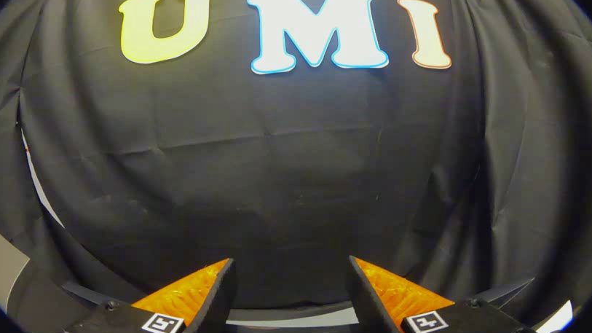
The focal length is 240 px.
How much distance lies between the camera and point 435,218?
2.636ft

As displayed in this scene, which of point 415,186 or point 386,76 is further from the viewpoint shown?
point 415,186

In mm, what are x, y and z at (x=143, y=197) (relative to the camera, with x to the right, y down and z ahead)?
(-490, 113, 651)

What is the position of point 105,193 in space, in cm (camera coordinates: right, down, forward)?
(-63.1, 9.8, 60.2)

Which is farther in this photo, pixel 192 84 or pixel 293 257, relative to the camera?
pixel 293 257

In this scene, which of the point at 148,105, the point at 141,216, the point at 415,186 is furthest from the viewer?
the point at 415,186

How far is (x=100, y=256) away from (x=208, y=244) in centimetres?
50.8

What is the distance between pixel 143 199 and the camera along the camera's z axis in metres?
0.652

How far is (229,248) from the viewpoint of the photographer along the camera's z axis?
2.416 feet

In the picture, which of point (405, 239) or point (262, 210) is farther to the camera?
point (405, 239)

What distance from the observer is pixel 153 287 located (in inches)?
29.23

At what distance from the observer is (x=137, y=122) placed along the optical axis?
57.3cm

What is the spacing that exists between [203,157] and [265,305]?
29.55 inches

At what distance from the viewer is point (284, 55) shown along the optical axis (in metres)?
0.576

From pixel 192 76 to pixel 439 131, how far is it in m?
0.788

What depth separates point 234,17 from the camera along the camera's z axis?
525mm

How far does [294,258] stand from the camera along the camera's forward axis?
0.779 meters

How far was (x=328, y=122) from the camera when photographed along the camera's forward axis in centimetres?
64.7

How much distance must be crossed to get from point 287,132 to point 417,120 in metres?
0.412

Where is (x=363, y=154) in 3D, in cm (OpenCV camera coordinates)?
(20.2, -4.3, 69.0)

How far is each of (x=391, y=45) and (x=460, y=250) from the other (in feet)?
2.714

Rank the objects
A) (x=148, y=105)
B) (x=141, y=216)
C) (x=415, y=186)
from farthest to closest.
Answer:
(x=415, y=186) → (x=141, y=216) → (x=148, y=105)

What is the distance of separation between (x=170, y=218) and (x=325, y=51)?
0.741 meters
